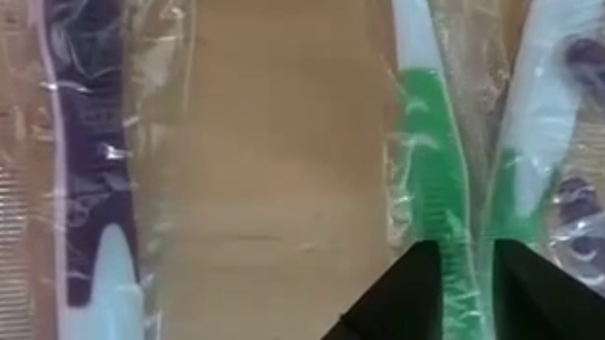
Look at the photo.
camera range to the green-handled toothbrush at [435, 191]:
116 millimeters
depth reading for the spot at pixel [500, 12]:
116 millimeters
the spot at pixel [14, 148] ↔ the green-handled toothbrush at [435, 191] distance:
69 millimeters
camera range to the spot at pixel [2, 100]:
101 millimeters
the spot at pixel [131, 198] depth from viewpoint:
107 millimeters
